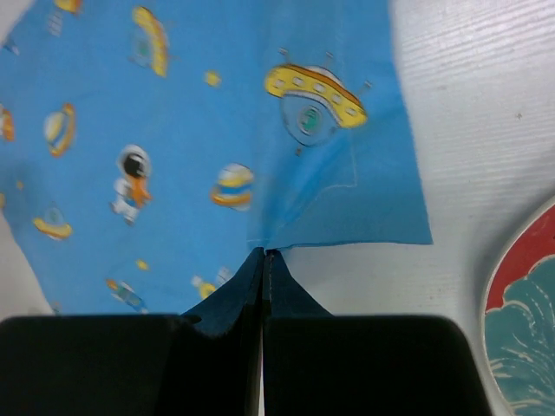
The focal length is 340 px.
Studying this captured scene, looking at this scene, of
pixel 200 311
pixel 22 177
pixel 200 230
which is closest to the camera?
pixel 200 311

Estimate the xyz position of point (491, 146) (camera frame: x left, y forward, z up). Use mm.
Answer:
(-127, 204, 38)

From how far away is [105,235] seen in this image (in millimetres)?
350

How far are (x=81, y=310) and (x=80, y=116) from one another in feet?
0.73

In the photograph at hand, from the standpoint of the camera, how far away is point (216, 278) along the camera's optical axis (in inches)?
11.92

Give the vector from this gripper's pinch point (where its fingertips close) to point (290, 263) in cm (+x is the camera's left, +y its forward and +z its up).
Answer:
(-1.4, 12.7, -2.4)

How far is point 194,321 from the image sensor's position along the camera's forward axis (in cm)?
7.2

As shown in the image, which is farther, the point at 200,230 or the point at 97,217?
the point at 97,217

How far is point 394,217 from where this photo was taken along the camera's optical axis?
0.23 m

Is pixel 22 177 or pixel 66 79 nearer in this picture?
pixel 66 79

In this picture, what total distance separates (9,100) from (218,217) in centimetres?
28.2

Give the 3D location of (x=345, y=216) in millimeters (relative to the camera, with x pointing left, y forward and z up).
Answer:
(-47, 241, -4)

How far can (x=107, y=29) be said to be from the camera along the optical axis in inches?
11.39

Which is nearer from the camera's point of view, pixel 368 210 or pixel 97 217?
pixel 368 210

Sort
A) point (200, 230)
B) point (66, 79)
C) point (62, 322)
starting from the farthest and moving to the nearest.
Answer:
point (66, 79), point (200, 230), point (62, 322)

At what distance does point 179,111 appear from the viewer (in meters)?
0.28

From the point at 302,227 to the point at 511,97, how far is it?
0.15 metres

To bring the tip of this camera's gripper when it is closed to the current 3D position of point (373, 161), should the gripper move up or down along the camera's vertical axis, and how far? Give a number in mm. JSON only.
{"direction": "up", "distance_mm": 51}

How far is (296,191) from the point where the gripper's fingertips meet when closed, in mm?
108

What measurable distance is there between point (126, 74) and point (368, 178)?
223 mm

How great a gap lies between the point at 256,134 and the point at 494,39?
0.518ft

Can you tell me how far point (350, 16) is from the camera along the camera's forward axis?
0.21 m

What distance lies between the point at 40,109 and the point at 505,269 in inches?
16.88

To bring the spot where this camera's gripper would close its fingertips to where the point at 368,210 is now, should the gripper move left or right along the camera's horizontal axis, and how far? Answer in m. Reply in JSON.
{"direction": "right", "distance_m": 0.066}

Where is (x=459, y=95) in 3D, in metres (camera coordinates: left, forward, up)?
(-0.108, 0.204, 0.069)

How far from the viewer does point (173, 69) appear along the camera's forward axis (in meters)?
0.27

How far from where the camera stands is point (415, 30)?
0.20 meters
